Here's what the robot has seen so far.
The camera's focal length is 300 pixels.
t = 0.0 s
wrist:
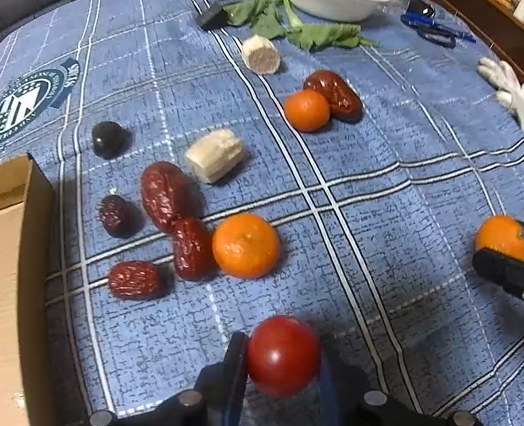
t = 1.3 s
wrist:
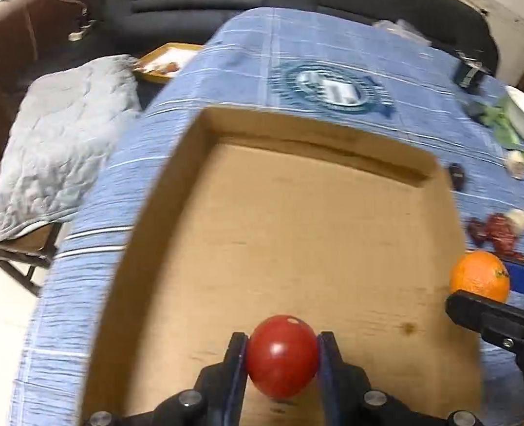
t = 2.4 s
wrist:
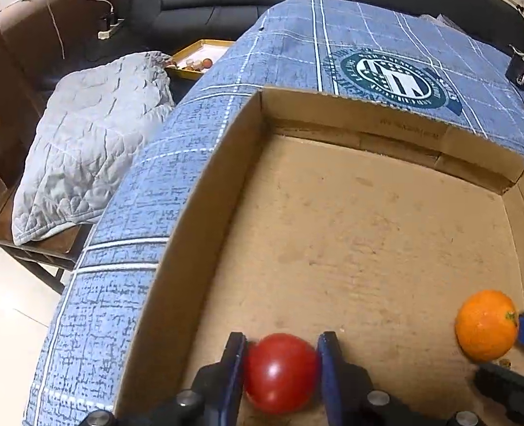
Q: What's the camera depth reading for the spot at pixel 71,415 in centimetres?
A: About 9.5 cm.
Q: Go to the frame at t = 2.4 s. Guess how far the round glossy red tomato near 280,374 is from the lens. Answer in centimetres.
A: It's about 9.0 cm away.
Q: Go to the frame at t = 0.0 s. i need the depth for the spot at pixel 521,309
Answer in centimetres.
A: Roughly 15.0 cm from the viewpoint.
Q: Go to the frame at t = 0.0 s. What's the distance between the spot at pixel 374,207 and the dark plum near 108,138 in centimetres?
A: About 18.1 cm.
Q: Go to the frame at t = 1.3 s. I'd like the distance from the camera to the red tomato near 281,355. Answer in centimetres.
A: The camera is 9.7 cm from the red tomato near 281,355.
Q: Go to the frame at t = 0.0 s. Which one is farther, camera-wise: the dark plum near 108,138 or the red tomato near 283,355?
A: The dark plum lies farther out.
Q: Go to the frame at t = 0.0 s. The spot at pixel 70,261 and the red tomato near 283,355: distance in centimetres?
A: 13.8 cm
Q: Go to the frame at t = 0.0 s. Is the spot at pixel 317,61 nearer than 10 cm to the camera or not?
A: No
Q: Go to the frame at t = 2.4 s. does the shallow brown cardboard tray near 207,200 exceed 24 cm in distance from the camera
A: No
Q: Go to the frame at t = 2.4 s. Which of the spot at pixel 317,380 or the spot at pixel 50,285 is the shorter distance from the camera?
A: The spot at pixel 317,380 is the nearer one.
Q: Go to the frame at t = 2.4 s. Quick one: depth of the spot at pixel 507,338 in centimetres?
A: Looks like 9.1 cm.
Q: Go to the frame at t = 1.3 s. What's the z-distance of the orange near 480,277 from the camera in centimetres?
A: Approximately 11.6 cm.
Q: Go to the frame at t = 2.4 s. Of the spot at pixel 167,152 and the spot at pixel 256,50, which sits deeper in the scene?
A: The spot at pixel 256,50 lies farther out.
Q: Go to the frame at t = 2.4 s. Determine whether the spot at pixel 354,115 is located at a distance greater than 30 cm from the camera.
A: No
